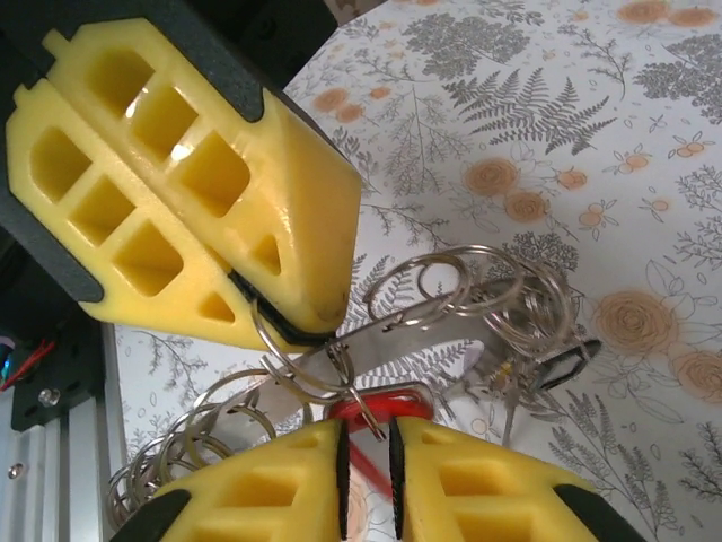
Q: How distant is pixel (553, 27) from pixel (326, 194), in inches?
A: 17.9
Q: Quick one: depth of pixel (521, 419), in inches?
A: 9.1
Q: What distance separates pixel (186, 139) from the camera, in inches?
A: 2.8
Q: the depth at pixel (480, 57), in inches?
A: 17.1
Q: what is distance of pixel (221, 471) to the camera
I need it in inches.
A: 2.7
